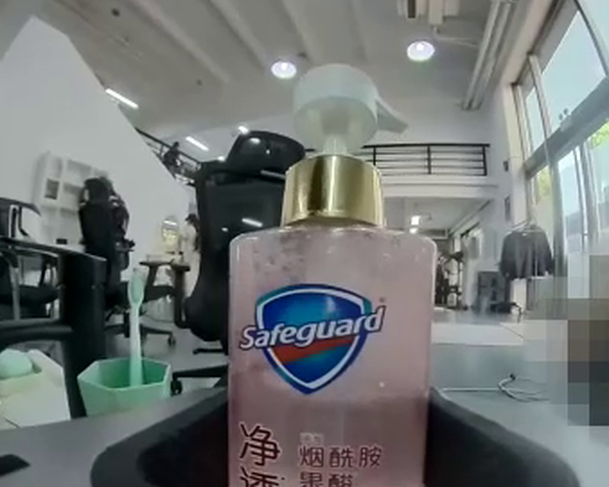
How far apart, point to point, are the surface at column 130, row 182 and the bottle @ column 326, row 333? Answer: About 5.47 m.
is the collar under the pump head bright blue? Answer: no, the collar under the pump head is gold.
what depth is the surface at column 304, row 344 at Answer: About 0.07 m.
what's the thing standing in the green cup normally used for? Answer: brushing teeth
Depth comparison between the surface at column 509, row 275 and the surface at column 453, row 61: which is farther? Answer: The surface at column 453, row 61.
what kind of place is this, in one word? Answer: office
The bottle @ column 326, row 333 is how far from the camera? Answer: About 0.07 m.
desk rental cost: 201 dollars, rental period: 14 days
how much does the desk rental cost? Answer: the desk rental costs 201 dollars.
